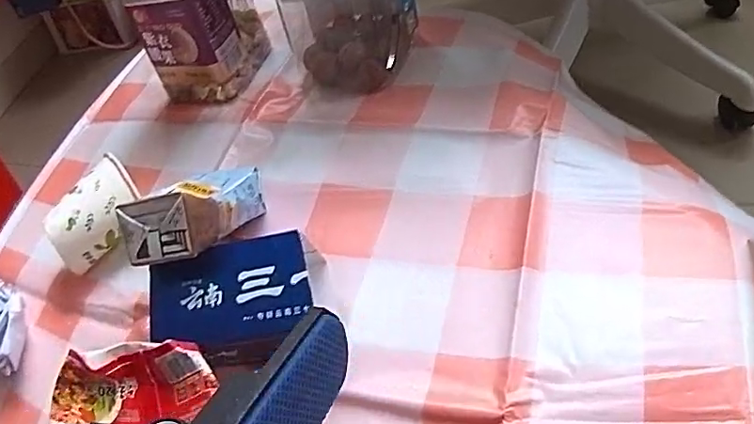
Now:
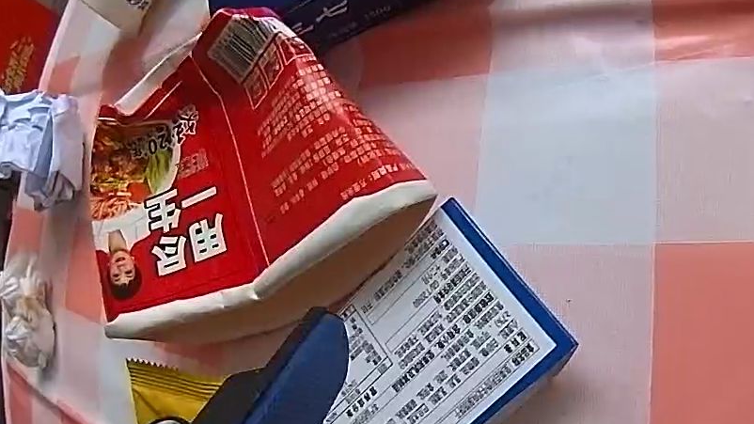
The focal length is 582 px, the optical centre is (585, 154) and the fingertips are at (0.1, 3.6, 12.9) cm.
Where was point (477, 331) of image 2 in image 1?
out of view
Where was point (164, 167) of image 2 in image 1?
[107, 408]
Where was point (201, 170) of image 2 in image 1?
[134, 422]
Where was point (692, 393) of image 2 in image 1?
out of view
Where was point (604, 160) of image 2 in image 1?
out of view
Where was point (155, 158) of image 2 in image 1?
[102, 399]
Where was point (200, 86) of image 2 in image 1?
[143, 372]
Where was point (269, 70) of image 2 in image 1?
[192, 387]
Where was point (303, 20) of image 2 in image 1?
[210, 351]
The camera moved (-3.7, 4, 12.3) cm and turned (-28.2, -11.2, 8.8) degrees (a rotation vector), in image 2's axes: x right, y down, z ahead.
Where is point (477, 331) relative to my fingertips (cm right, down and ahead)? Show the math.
In image 1: out of view, so can't triangulate
Depth ≈ 14.8 cm
Right of the camera ≈ -2.9 cm
Down from the camera ≈ 4.7 cm
Offset = (right, down, depth) - fingertips = (-2.9, 4.7, 14.8) - (0.1, 3.6, 12.9) = (-3.0, 1.1, 1.9) cm
Between the fingers? no
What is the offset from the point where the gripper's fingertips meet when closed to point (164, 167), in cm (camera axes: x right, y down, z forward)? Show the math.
In image 1: (107, 408)
Lens distortion: too large to triangulate
Depth ≈ 16.8 cm
Right of the camera ≈ -15.1 cm
Down from the camera ≈ 0.5 cm
Offset = (right, down, depth) - fingertips = (-15.1, 0.5, 16.8) - (0.1, 3.6, 12.9) = (-15.2, -3.1, 3.9) cm
Between the fingers? no
